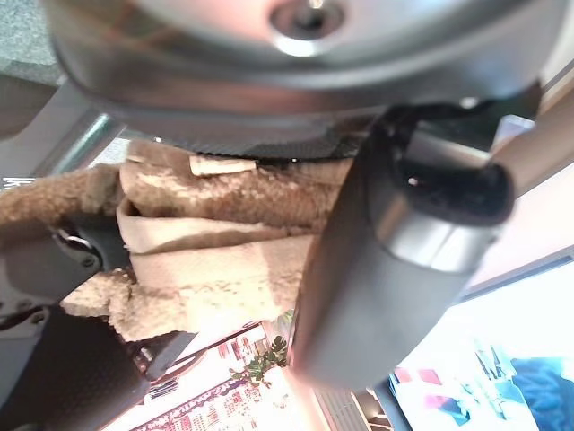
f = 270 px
[request] For the spot at 122,116 and the spot at 53,314, which is farther from the camera?
[reply] The spot at 53,314.
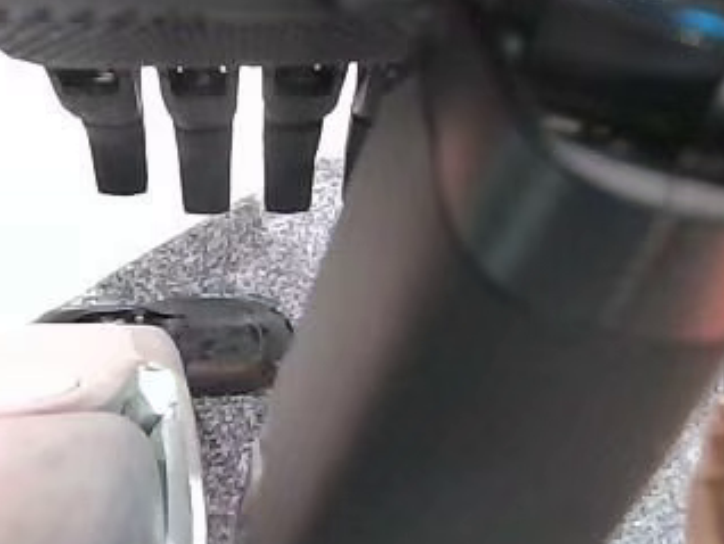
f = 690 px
[request] For the spot at 42,303 and the spot at 313,501, which is farther from the camera?
[reply] The spot at 42,303.
